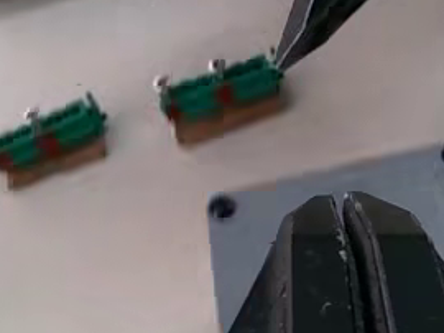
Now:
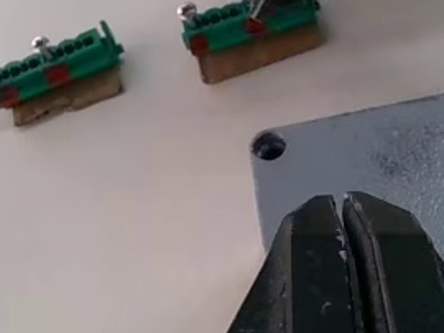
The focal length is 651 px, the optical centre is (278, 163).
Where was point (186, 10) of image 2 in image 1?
[161, 82]
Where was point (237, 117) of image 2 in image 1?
[206, 179]
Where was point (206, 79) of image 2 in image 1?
[180, 144]
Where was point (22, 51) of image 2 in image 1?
[15, 122]
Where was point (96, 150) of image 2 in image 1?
[80, 211]
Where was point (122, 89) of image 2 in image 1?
[105, 154]
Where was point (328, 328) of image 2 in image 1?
on the gripper
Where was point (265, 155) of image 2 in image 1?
[220, 216]
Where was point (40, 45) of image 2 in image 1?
[31, 115]
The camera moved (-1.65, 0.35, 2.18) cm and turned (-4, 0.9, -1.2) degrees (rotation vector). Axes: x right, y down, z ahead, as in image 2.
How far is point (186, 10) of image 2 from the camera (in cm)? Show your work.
Match in image 1: (161, 82)
Lens distortion: small
Without the rotation = (161, 82) rotated by (4, -0.9, 1.2) degrees = (151, 32)
Shift in x = 151 - 186 = -35 px
Pixels from centre = 151 - 278 = -127 px
Depth = (focal length × move right - pixels from centre × move ahead) / shift = (651 × (-1.65) - (-127) × 2.18) / (-35) = (-1074.15 - (-276.86)) / (-35) = -797.29 / (-35) = 22.8 cm
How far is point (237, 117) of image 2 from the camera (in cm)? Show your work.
Match in image 1: (206, 179)
Lens distortion: small
Without the rotation = (206, 179) rotated by (4, -0.9, 1.2) degrees = (196, 132)
Shift in x = 196 - 237 = -41 px
Pixels from centre = 196 - 278 = -82 px
Depth = (focal length × move right - pixels from centre × move ahead) / shift = (651 × (-1.65) - (-82) × 2.18) / (-41) = (-1074.15 - (-178.76)) / (-41) = -895.39 / (-41) = 21.8 cm
